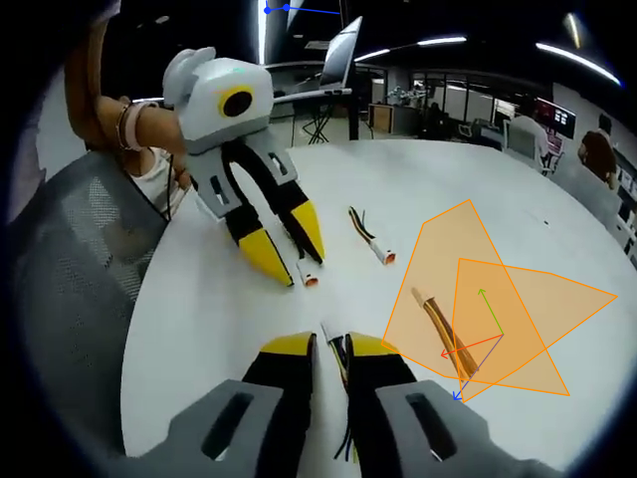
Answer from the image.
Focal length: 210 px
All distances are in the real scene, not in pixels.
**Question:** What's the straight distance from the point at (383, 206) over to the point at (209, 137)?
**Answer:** 0.205 m

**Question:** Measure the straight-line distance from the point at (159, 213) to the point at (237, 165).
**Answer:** 0.236 m

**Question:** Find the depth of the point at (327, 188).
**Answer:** 0.296 m

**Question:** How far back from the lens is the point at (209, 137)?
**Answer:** 0.124 m

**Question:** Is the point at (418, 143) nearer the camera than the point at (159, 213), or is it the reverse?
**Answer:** the point at (159, 213)

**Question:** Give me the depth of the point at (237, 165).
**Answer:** 0.433 m

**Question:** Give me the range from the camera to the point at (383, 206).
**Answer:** 0.250 m

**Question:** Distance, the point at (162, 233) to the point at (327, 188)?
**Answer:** 0.257 m

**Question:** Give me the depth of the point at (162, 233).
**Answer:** 0.239 m

